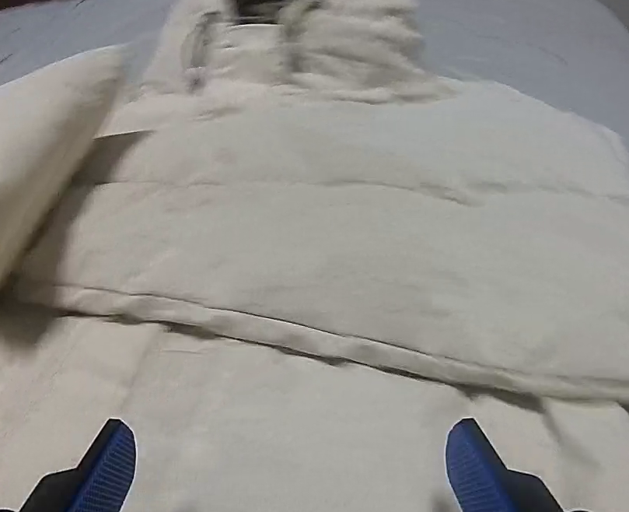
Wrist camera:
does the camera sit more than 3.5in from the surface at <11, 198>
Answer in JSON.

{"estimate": true}

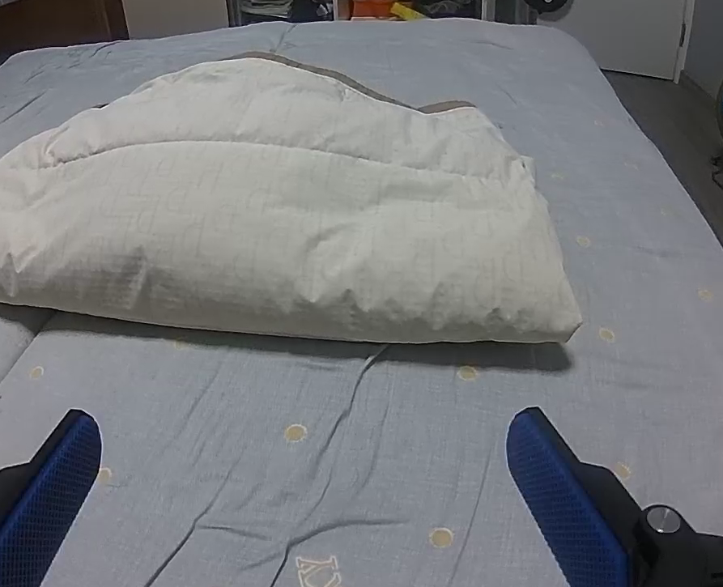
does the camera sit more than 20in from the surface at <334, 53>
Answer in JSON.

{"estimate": true}

